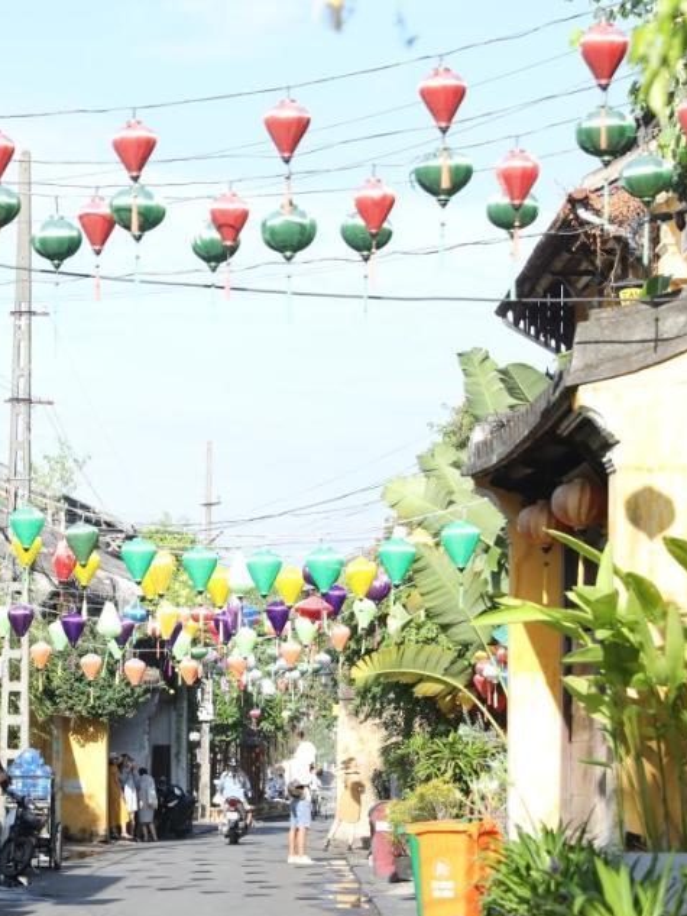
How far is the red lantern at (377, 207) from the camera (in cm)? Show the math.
Edge pixels: (390, 189), (363, 224)
Real size ≈ 29.8 cm
Apparent size = √((390 - 363)² + (224 - 189)²) = 44 px
Focal length ≈ 2110 px
Depth = focal length × real size / apparent size = 2110 × 29.8 / 44 = 1429.0 cm
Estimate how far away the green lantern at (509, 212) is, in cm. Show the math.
Edge pixels: (485, 211), (538, 217)
Real size ≈ 36.5 cm
Apparent size = √((538 - 485)² + (217 - 211)²) = 53 px
Depth = focal length × real size / apparent size = 2110 × 36.5 / 53 = 1453.1 cm
